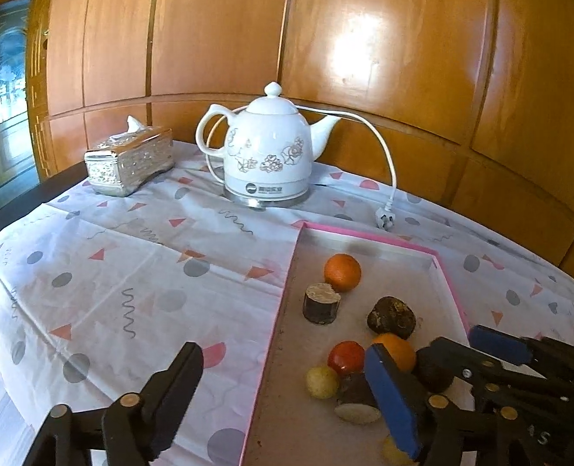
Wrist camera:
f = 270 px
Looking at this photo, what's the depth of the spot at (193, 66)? 52.7 cm
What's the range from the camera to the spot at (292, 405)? 16.5 cm
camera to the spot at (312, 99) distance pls 49.0 cm
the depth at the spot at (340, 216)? 42.4 cm
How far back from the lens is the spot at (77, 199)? 42.5 cm
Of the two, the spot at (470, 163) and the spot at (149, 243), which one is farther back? the spot at (470, 163)
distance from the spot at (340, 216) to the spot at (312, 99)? 25.5 cm
